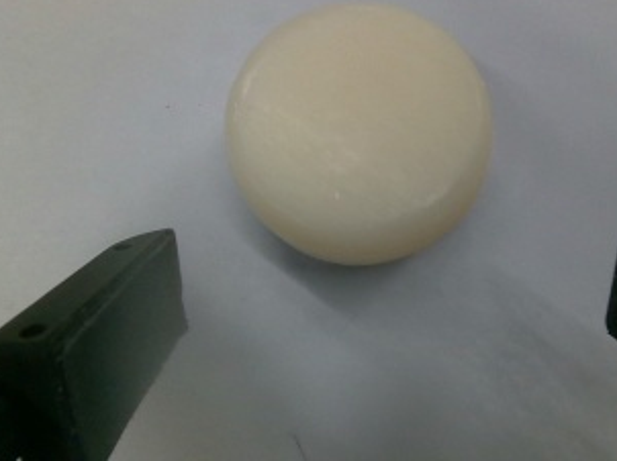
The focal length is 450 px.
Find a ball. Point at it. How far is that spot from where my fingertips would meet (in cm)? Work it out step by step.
Where the fingertips would meet: pixel (387, 241), depth ≈ 11.2 cm
Ball: pixel (360, 129), depth ≈ 10.1 cm
Forward = object depth − fingertip depth = 10.1 − 11.2 = -1.1 cm
Right of the fingertips ≈ -0.7 cm
Down from the fingertips ≈ -2.6 cm
Distance = √(forward² + right² + down²) = √((-1.1)² + (-0.7)² + (-2.6)²) = 2.9 cm
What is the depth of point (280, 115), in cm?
10.2
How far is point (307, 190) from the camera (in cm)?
9.9
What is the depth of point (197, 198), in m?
0.136
